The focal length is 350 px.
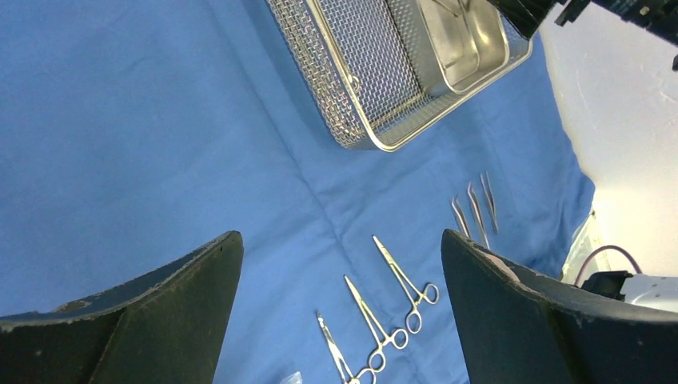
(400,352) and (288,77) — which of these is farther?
(400,352)

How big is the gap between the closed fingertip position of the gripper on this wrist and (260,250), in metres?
0.191

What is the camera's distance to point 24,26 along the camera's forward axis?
23.1cm

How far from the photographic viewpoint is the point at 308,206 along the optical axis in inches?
13.82

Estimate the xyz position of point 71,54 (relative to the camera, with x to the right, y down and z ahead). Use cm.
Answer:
(-19.5, -9.9, 24.5)

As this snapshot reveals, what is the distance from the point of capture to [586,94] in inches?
26.18

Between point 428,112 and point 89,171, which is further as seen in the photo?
point 428,112

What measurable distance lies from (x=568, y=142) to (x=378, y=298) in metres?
0.567

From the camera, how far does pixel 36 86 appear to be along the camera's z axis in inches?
9.19

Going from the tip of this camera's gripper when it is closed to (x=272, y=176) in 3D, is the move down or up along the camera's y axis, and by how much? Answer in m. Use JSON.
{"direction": "up", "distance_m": 0.034}

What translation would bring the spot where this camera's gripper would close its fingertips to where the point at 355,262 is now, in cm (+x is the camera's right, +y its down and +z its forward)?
(1.4, 5.9, 23.4)

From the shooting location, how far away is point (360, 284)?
1.273ft

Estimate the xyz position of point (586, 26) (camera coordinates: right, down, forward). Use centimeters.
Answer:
(43.0, -29.7, 60.8)

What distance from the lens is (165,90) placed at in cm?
27.9

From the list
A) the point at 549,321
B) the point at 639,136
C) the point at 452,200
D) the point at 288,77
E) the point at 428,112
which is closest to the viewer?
the point at 549,321

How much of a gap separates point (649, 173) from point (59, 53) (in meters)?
0.901

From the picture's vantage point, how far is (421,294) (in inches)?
17.37

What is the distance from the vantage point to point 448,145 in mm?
478

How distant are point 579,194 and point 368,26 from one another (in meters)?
0.589

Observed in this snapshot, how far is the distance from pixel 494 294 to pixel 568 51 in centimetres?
73.5

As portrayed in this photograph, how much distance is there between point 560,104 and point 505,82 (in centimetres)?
22.7

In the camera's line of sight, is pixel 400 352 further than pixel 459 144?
No

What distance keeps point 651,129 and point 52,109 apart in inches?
33.81

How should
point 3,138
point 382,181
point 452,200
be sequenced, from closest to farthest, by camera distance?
point 3,138
point 382,181
point 452,200

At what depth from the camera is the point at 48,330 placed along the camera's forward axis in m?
0.051

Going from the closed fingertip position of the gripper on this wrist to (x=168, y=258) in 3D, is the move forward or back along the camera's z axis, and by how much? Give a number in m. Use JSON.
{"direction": "forward", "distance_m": 0.128}

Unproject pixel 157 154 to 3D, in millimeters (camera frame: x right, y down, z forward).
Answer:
(-149, -31, 275)
